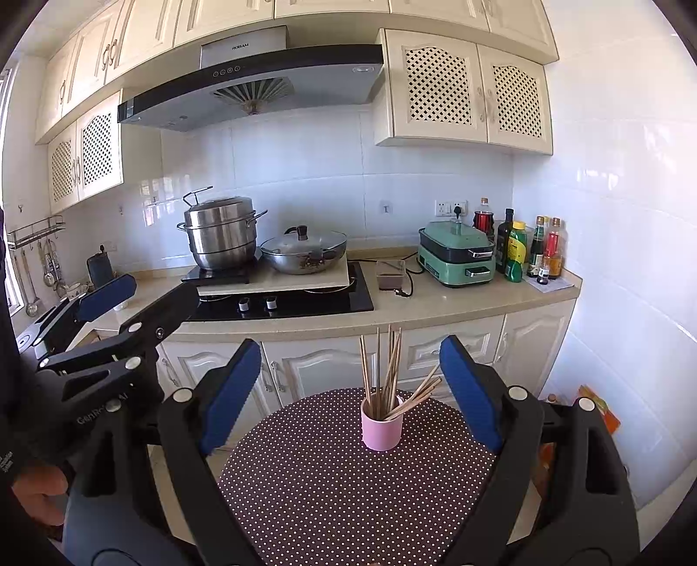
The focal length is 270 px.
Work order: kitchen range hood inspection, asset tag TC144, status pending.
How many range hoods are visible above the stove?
One range hood.
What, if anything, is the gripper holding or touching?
The gripper is not holding anything; its jaws are open.
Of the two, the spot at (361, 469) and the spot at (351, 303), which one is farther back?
the spot at (351, 303)
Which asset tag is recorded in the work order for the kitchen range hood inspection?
Asset tag TC144.
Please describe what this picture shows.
The picture shows a kitchen with cream cabinets, cookware on a stove beneath a range hood, bottles on the counter, and a round polka-dot surface in the foreground between the open jaws of a gripper.
